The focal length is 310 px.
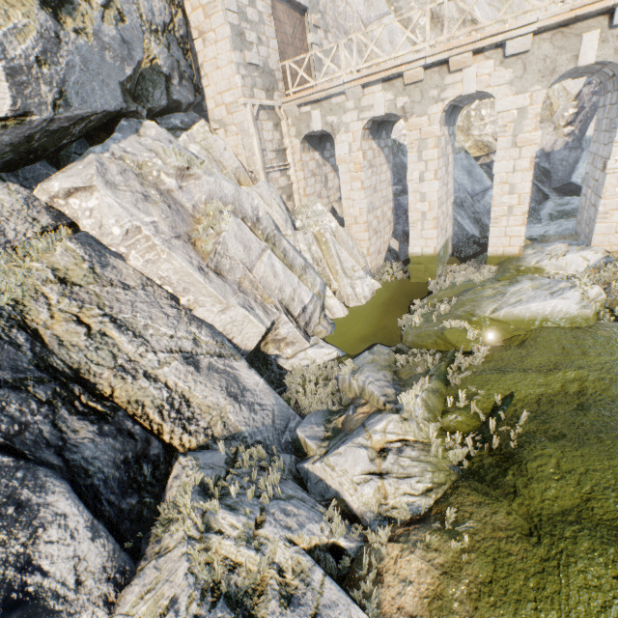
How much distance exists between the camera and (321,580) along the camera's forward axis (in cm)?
417

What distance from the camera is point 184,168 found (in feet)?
29.0

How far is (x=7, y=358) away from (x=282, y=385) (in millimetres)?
6052

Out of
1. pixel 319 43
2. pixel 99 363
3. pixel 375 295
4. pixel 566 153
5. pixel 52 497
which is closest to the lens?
pixel 52 497

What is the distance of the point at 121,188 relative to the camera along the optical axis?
24.8ft

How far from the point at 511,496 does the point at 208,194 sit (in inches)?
386

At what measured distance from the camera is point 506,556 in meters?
4.17

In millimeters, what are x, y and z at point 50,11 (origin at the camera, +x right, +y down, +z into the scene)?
(-5603, -6462, 6703)

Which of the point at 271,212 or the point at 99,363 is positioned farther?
the point at 271,212

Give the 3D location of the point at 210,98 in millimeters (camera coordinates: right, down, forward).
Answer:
(-4029, -8549, 12578)

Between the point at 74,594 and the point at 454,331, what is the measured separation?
856 cm

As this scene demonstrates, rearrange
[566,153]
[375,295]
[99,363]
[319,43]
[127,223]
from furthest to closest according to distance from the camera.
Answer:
1. [566,153]
2. [319,43]
3. [375,295]
4. [127,223]
5. [99,363]

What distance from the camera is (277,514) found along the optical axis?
15.8 ft

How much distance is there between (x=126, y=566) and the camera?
4020 mm

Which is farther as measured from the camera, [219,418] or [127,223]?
[127,223]

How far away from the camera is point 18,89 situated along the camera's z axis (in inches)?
226

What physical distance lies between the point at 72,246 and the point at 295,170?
10542 millimetres

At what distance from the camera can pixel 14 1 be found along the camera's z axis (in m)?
6.03

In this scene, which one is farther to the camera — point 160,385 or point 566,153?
point 566,153

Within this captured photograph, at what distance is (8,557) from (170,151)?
29.3 ft

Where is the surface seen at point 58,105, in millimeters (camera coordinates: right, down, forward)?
(-5281, -4283, 6512)

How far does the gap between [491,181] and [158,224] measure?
21856mm

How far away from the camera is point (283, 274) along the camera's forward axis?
9.92 metres
